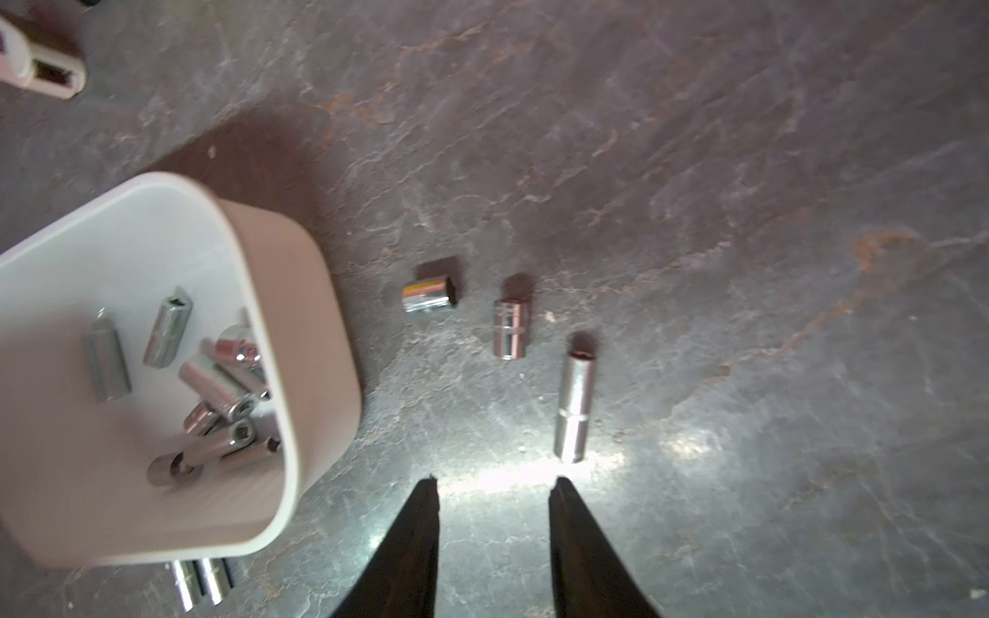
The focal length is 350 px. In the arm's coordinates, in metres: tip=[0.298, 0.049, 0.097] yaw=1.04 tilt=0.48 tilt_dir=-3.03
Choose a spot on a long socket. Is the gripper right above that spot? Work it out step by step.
Long socket: at (578, 370)
Where the gripper would land: (541, 394)
Offset right in the picture ≈ 0.019 m
Offset up in the picture ≈ 0.017 m
Picture right, in the arm's axes = (cos(yaw), sin(yaw)) = (cos(1.04), sin(1.04)) = (0.506, 0.862)
Picture up, in the arm's axes = (-sin(yaw), cos(yaw)) = (-0.862, 0.506)
Move = offset right × picture right + offset up × picture up = 0.019 × (0.506, 0.862) + 0.017 × (-0.862, 0.506) = (-0.005, 0.025) m
Target = tip + move = (0.298, 0.049) + (-0.005, 0.025) = (0.293, 0.074) m
Distance to move = √((-0.005)² + 0.025²) = 0.025 m
Lined up (within 0.02 m)? 0.025 ≥ 0.02, so no
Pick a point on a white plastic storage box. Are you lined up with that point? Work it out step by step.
White plastic storage box: at (156, 237)
Where the gripper would land: (541, 394)
Offset right in the picture ≈ -0.213 m
Offset up in the picture ≈ 0.075 m
Picture right, in the arm's axes = (cos(yaw), sin(yaw)) = (cos(1.04), sin(1.04)) = (0.506, 0.862)
Picture up, in the arm's axes = (-sin(yaw), cos(yaw)) = (-0.862, 0.506)
Move = offset right × picture right + offset up × picture up = -0.213 × (0.506, 0.862) + 0.075 × (-0.862, 0.506) = (-0.172, -0.146) m
Target = tip + move = (0.298, 0.049) + (-0.172, -0.146) = (0.126, -0.097) m
Distance to move = √((-0.172)² + (-0.146)²) = 0.226 m
Lined up (within 0.02 m)? 0.226 ≥ 0.02, so no
